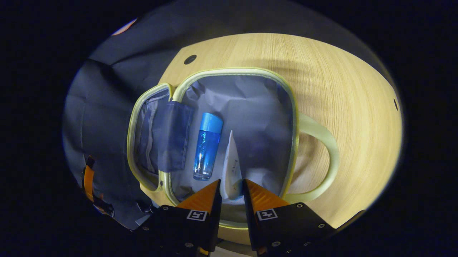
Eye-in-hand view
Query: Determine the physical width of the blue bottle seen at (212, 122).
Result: 3.9 centimetres
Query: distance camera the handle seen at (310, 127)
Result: 13.4 centimetres
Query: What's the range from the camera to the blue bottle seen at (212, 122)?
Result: 20.1 centimetres
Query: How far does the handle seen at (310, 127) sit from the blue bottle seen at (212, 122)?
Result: 16.0 centimetres
